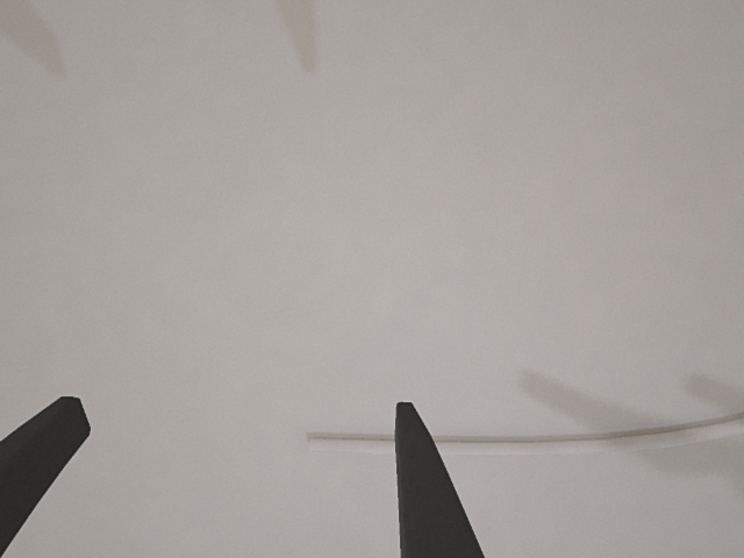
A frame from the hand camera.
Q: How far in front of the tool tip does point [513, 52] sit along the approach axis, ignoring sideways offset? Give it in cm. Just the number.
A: 8.9
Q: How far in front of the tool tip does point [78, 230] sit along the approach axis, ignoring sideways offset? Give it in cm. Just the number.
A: 8.5
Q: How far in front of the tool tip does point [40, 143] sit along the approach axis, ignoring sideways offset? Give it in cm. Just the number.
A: 8.4
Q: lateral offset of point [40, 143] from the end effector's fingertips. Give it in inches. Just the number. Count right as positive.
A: -3.4
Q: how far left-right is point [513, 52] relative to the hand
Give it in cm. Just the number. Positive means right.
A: 7.2
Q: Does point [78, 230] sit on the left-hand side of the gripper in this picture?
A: yes
